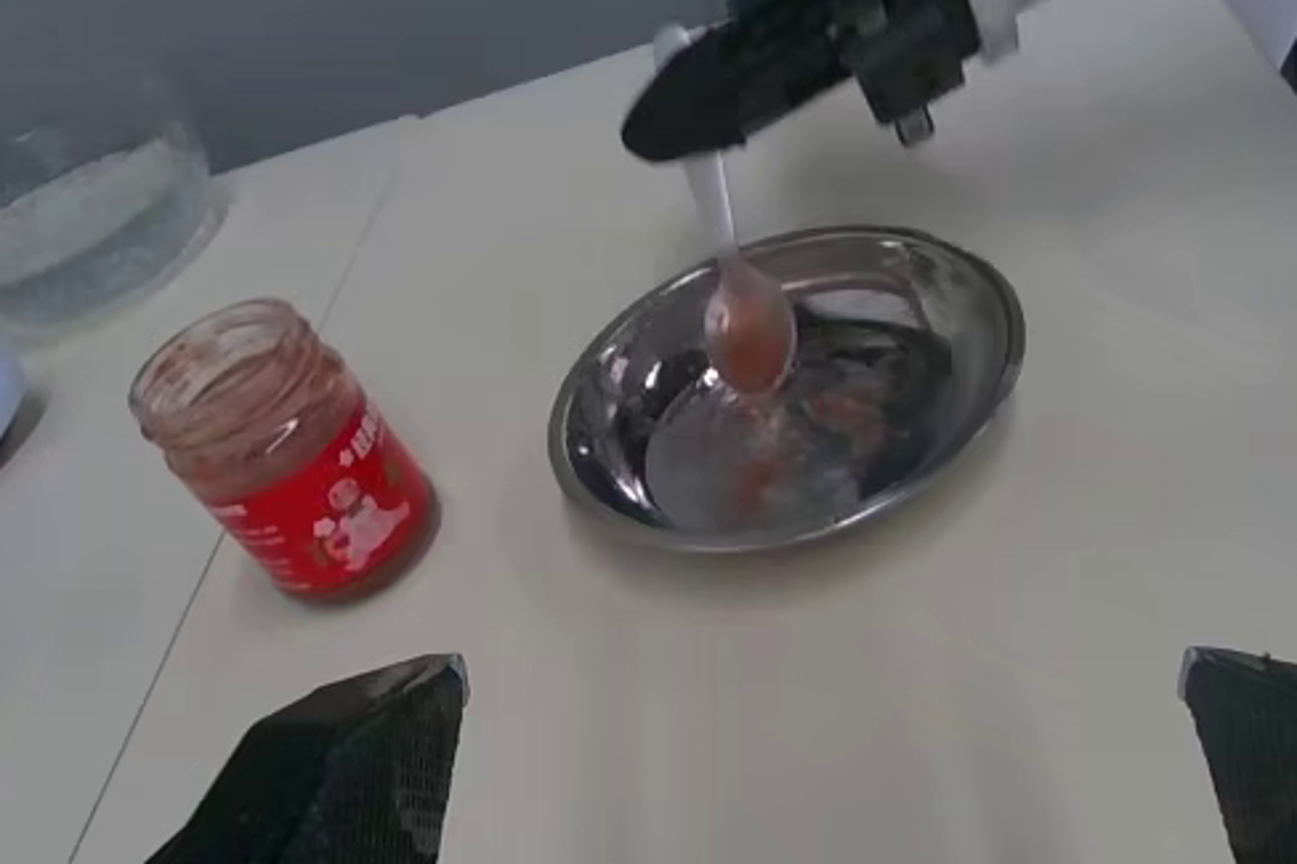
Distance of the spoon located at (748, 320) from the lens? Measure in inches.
12 inches
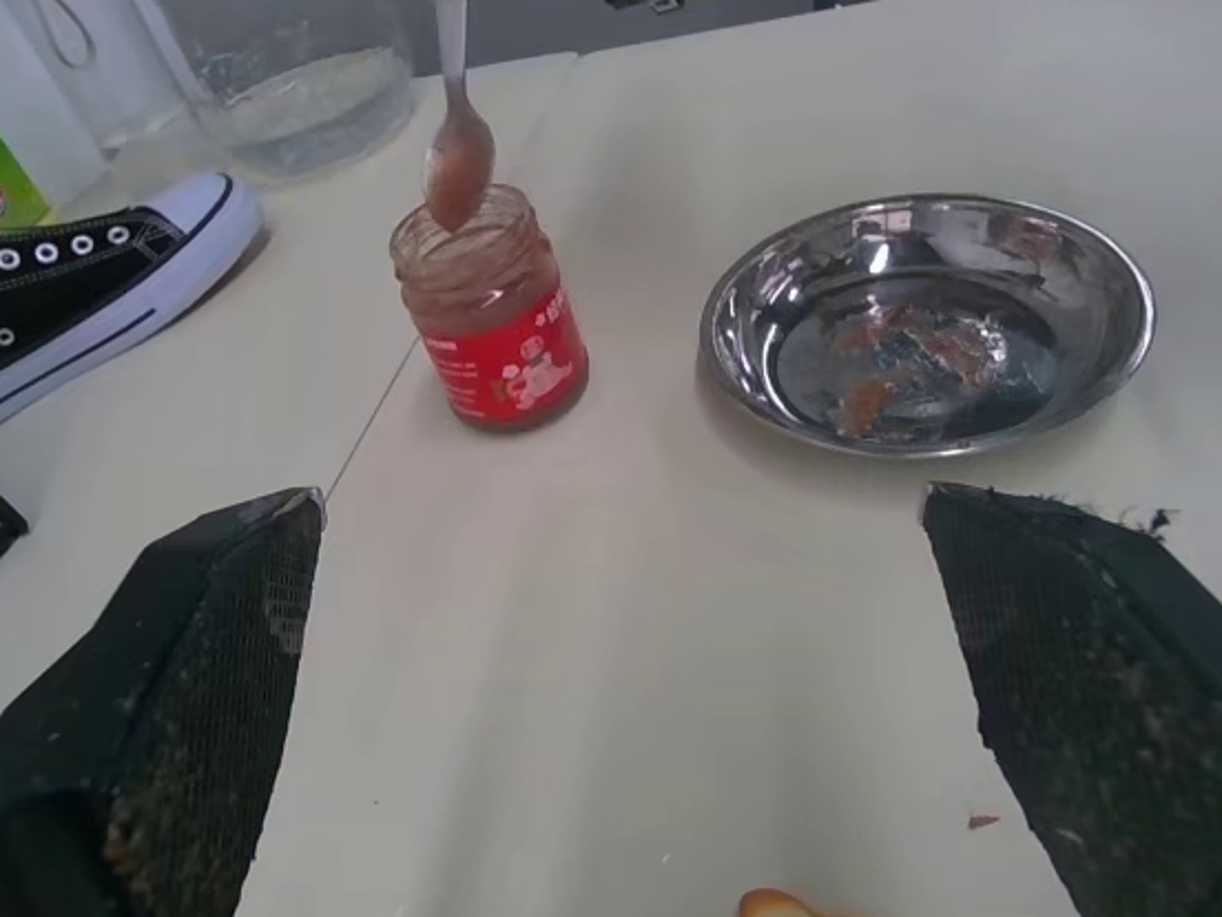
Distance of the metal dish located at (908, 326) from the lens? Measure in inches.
13 inches
